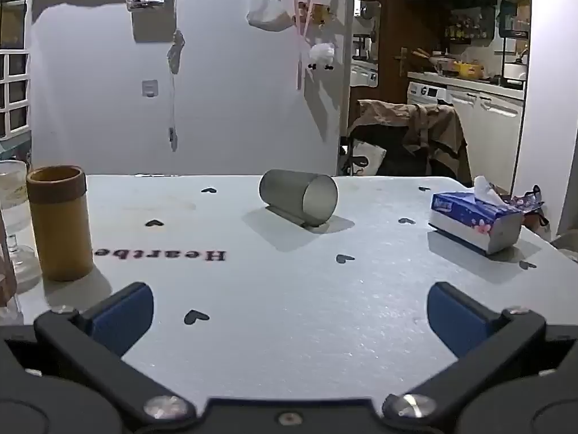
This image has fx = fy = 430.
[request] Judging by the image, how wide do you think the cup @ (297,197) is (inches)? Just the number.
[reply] 2.9
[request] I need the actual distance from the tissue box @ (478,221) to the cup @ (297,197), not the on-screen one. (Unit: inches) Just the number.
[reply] 10.1
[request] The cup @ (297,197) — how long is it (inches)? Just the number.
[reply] 5.0
